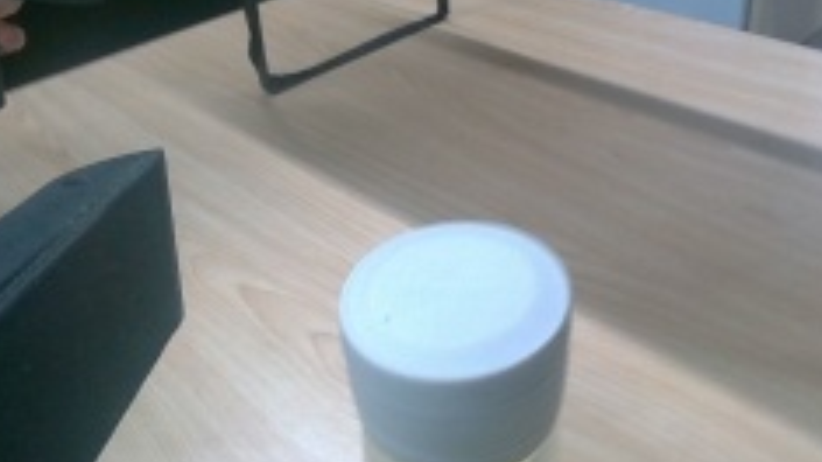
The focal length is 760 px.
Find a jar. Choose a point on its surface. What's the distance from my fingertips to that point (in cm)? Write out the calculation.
Where the fingertips would meet: at (524, 169), depth ≈ 11.2 cm
Jar: at (456, 383), depth ≈ 18.0 cm
Forward = object depth - fingertip depth = 18.0 - 11.2 = 6.8 cm
Right of the fingertips ≈ -1.1 cm
Down from the fingertips ≈ 5.4 cm
Total distance = √(forward² + right² + down²) = √(6.8² + (-1.1)² + 5.4²) = 8.8 cm
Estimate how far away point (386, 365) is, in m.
0.184
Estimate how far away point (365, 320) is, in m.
0.197
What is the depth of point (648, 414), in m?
0.364
